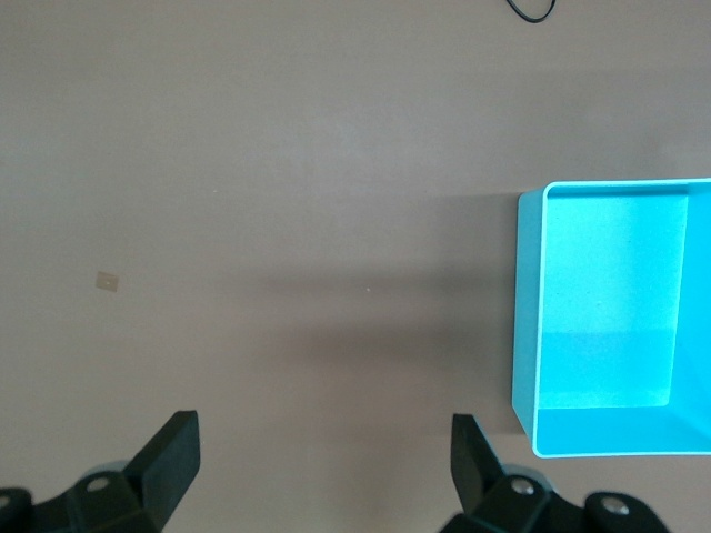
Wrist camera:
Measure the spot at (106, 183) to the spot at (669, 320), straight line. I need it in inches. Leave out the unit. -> 30.4
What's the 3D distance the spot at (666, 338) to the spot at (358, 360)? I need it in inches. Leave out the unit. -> 16.6
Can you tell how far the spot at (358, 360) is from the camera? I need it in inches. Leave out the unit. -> 23.2
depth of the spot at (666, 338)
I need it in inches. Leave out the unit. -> 22.9
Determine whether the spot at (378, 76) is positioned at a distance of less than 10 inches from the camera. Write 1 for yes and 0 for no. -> 0
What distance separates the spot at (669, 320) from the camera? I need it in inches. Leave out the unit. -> 22.7
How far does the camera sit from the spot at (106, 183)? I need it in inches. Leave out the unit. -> 21.9
